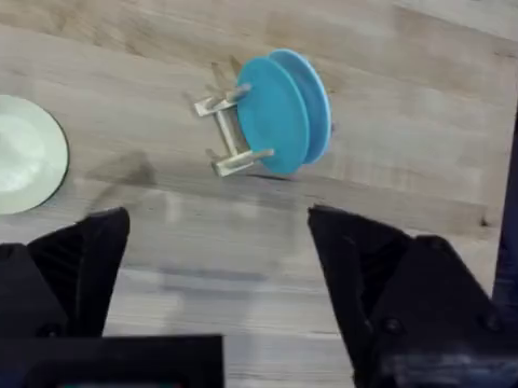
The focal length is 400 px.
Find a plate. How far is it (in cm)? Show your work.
Location: (1, 146)
Endpoints: (2, 95), (2, 213)
Size in pixels = 213 - 95 = 118 px
Real size ≈ 11.4 cm
Depth = focal length * real size / size in pixels = 400 * 11.4 / 118 = 38.6 cm
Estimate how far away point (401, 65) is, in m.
0.494
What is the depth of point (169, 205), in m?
0.423
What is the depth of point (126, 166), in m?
0.413
